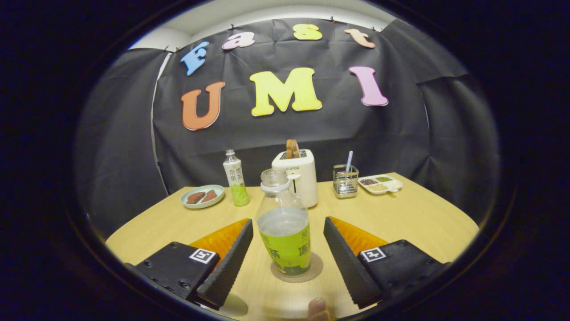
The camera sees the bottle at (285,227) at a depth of 134 mm.
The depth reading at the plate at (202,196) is 522 mm.
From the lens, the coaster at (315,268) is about 187 mm away.
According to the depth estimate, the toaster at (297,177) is 383 mm from the camera.
